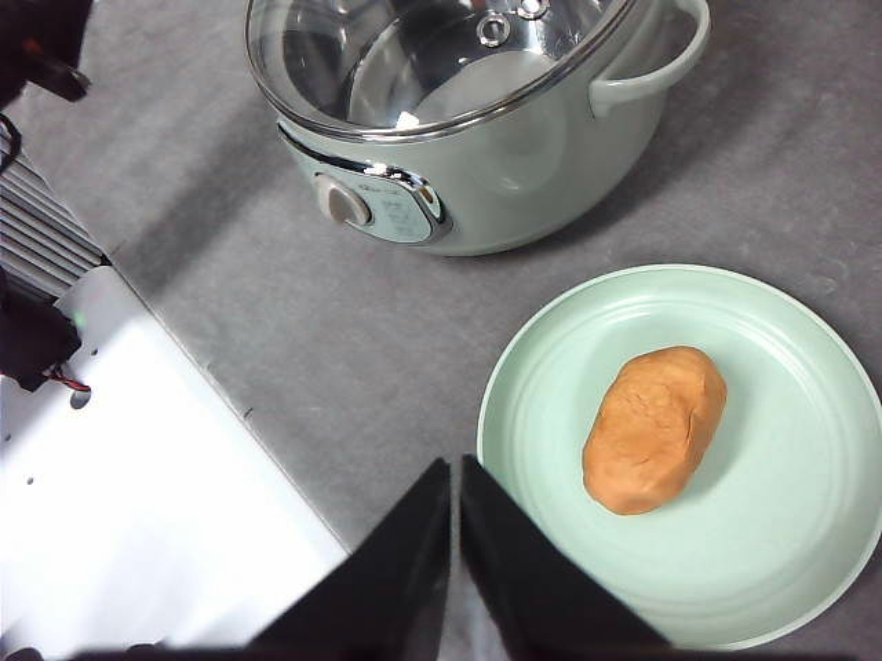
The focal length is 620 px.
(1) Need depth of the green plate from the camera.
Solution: Roughly 30.8 centimetres.
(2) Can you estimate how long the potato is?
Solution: Roughly 9.0 centimetres.
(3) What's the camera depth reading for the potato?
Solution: Roughly 30.1 centimetres.
